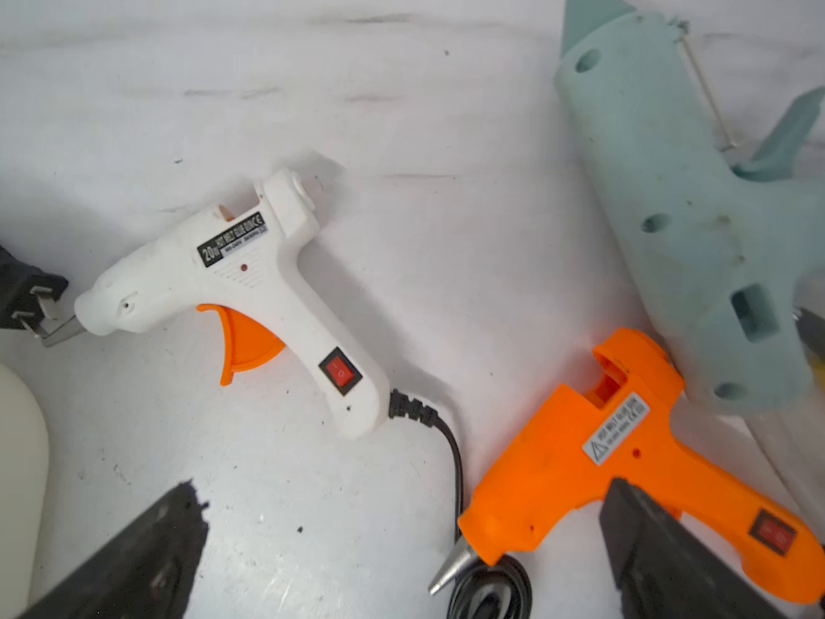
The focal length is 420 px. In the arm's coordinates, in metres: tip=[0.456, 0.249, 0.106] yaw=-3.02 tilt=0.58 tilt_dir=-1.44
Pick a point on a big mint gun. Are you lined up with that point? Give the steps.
Big mint gun: at (698, 218)
Spot straight below the gripper: (414, 426)
Gap right in the picture ≈ 0.099 m
Gap up in the picture ≈ 0.073 m
Picture right, in the arm's axes = (cos(yaw), sin(yaw)) = (cos(-3.02), sin(-3.02)) = (-0.993, -0.121)
Picture up, in the arm's axes = (-sin(yaw), cos(yaw)) = (0.121, -0.993)
Move = gap right * picture right + gap up * picture up = 0.099 * (-0.993, -0.121) + 0.073 * (0.121, -0.993) = (-0.089, -0.084) m
Target = tip + move = (0.456, 0.249) + (-0.089, -0.084) = (0.367, 0.165) m
Length of the move = sqrt((-0.089)^2 + (-0.084)^2) = 0.122 m
Lined up (within 0.02 m)? 0.122 >= 0.02, so no
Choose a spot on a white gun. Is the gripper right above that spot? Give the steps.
White gun: at (247, 284)
Spot straight below the gripper: (414, 426)
Gap right in the picture ≈ -0.066 m
Gap up in the picture ≈ 0.052 m
Picture right, in the arm's axes = (cos(yaw), sin(yaw)) = (cos(-3.02), sin(-3.02)) = (-0.993, -0.121)
Picture up, in the arm's axes = (-sin(yaw), cos(yaw)) = (0.121, -0.993)
Move = gap right * picture right + gap up * picture up = -0.066 * (-0.993, -0.121) + 0.052 * (0.121, -0.993) = (0.072, -0.044) m
Target = tip + move = (0.456, 0.249) + (0.072, -0.044) = (0.528, 0.205) m
Length of the move = sqrt(0.072^2 + (-0.044)^2) = 0.084 m
Lined up (within 0.02 m)? 0.084 >= 0.02, so no
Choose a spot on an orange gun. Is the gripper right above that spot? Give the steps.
Orange gun: at (568, 465)
Spot straight below the gripper: (414, 426)
Gap right in the picture ≈ 0.058 m
Gap up in the picture ≈ -0.011 m
Picture right, in the arm's axes = (cos(yaw), sin(yaw)) = (cos(-3.02), sin(-3.02)) = (-0.993, -0.121)
Picture up, in the arm's axes = (-sin(yaw), cos(yaw)) = (0.121, -0.993)
Move = gap right * picture right + gap up * picture up = 0.058 * (-0.993, -0.121) + (-0.011) * (0.121, -0.993) = (-0.059, 0.004) m
Target = tip + move = (0.456, 0.249) + (-0.059, 0.004) = (0.397, 0.253) m
Length of the move = sqrt((-0.059)^2 + 0.004^2) = 0.059 m
Lined up (within 0.02 m)? 0.059 >= 0.02, so no
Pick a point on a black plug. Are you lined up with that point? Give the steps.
Black plug: at (19, 298)
Spot straight below the gripper: (414, 426)
Gap right in the picture ≈ -0.169 m
Gap up in the picture ≈ 0.047 m
Picture right, in the arm's axes = (cos(yaw), sin(yaw)) = (cos(-3.02), sin(-3.02)) = (-0.993, -0.121)
Picture up, in the arm's axes = (-sin(yaw), cos(yaw)) = (0.121, -0.993)
Move = gap right * picture right + gap up * picture up = -0.169 * (-0.993, -0.121) + 0.047 * (0.121, -0.993) = (0.174, -0.026) m
Target = tip + move = (0.456, 0.249) + (0.174, -0.026) = (0.630, 0.223) m
Length of the move = sqrt(0.174^2 + (-0.026)^2) = 0.176 m
Lined up (within 0.02 m)? 0.176 >= 0.02, so no
